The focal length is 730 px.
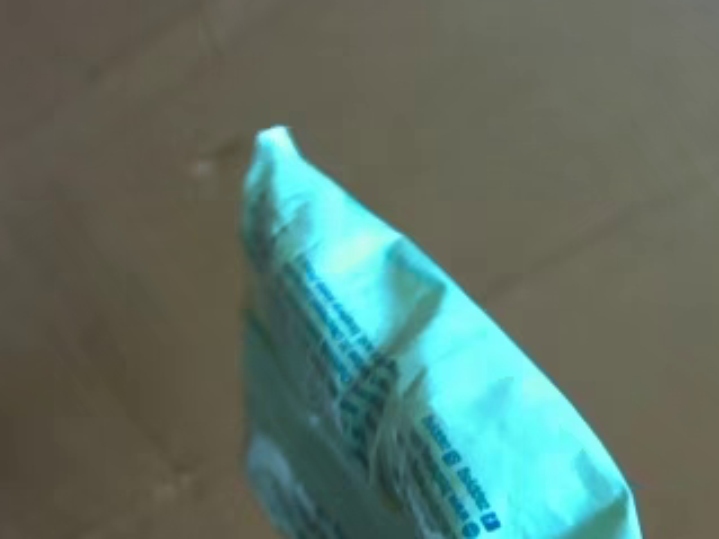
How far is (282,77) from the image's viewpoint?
0.26 metres

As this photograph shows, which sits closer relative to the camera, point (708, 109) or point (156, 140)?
point (708, 109)

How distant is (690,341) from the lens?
0.28m

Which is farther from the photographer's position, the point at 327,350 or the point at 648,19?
the point at 648,19

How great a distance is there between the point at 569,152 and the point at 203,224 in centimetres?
13.6

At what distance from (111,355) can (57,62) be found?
112mm

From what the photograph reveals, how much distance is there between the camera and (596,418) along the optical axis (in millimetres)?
292

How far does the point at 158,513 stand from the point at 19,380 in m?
0.08

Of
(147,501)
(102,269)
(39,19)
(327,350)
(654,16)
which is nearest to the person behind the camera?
(327,350)

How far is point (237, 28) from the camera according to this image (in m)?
0.26

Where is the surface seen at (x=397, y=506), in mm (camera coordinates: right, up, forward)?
(5, -30, 92)

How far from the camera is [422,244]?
275mm

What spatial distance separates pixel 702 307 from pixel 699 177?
0.173 feet

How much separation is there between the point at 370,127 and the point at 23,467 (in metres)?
0.21

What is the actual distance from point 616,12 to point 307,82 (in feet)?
0.35

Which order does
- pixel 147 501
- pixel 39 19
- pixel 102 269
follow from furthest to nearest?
pixel 147 501, pixel 102 269, pixel 39 19

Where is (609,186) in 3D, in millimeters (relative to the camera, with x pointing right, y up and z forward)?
(91, 31, 258)

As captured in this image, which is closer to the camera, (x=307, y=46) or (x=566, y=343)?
(x=307, y=46)

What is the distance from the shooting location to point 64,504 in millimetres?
341

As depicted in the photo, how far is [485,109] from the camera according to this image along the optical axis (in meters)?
0.26

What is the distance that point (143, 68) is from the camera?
26.8 centimetres

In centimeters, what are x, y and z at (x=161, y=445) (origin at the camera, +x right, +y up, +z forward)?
(-8.2, -7.5, 32.4)

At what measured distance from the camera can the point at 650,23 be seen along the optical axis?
237 mm
